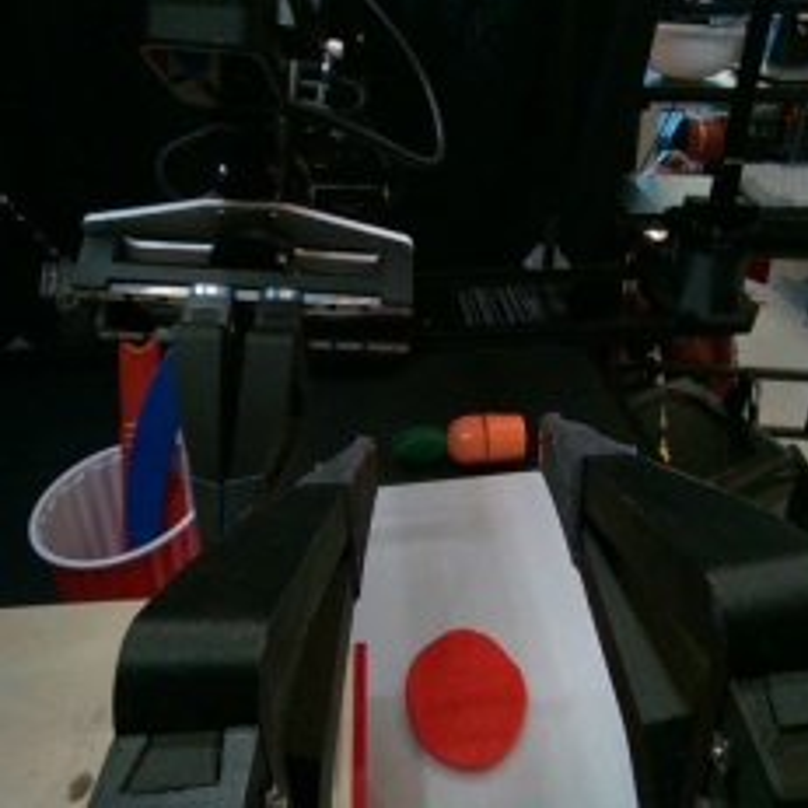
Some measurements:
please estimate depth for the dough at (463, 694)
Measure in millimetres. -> 347 mm.
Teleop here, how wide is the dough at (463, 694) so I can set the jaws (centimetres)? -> 7.6 cm.
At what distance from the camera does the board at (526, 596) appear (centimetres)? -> 41.8 cm.
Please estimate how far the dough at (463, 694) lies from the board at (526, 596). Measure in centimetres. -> 9.1 cm.
